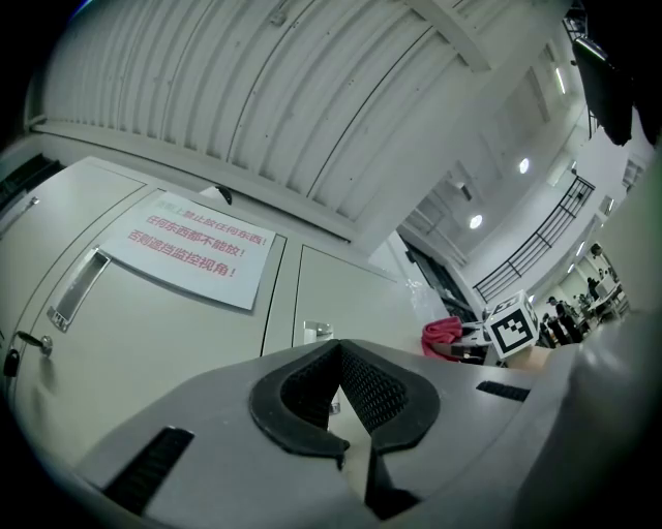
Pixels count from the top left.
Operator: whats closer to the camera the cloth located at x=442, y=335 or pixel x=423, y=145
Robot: the cloth located at x=442, y=335
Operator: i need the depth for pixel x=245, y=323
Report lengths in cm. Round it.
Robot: about 14 centimetres
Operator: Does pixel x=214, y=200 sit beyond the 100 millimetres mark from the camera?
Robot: yep
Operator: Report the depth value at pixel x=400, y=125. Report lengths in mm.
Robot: about 888 millimetres
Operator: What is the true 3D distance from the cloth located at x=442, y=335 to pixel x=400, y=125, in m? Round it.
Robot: about 1.37 metres
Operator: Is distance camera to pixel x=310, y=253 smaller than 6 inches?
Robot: nope
